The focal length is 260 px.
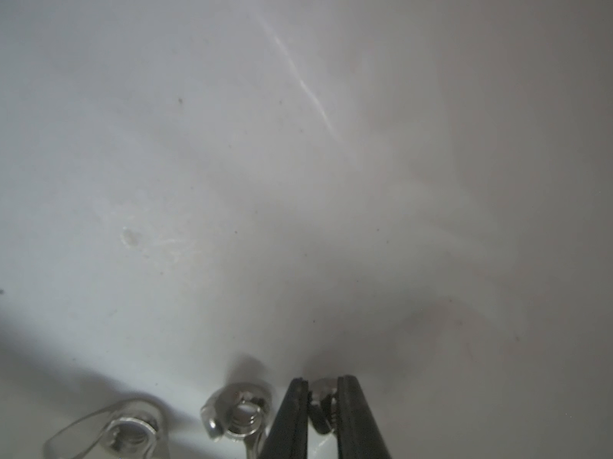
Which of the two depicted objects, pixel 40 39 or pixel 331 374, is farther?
pixel 331 374

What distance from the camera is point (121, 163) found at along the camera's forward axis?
0.067 m

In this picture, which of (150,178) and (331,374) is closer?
(150,178)

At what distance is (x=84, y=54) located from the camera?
0.195 ft

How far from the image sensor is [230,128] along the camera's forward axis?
2.76 inches

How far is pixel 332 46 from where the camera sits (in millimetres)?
69

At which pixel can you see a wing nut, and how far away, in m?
(322, 391), 0.087 m

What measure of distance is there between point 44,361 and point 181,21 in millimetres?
100

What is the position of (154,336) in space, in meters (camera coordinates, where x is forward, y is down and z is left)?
(0.083, 0.033, 0.051)

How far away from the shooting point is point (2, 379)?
7.4 cm

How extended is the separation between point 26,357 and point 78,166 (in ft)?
0.193

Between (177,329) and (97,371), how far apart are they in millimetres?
29

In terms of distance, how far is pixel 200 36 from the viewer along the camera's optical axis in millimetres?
63

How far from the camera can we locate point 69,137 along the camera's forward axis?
0.063 meters

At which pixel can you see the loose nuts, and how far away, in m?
(239,414), 0.092 m

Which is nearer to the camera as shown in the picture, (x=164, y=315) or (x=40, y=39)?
(x=40, y=39)

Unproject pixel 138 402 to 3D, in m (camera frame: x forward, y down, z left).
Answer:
(0.088, 0.058, 0.060)

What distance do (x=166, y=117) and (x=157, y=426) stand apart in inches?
3.91

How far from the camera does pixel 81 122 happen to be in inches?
2.47
